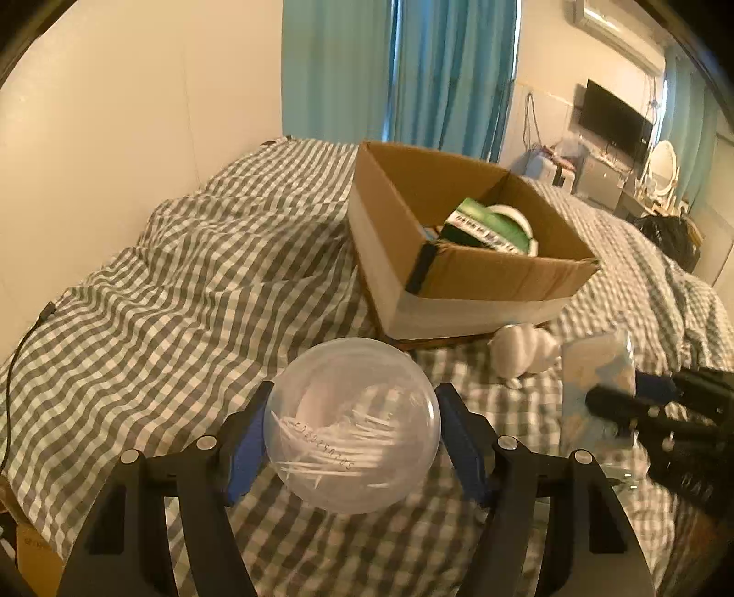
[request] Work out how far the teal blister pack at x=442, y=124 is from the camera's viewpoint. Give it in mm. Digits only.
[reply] teal blister pack not visible
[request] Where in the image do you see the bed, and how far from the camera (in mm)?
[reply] x=183, y=294, 266 mm
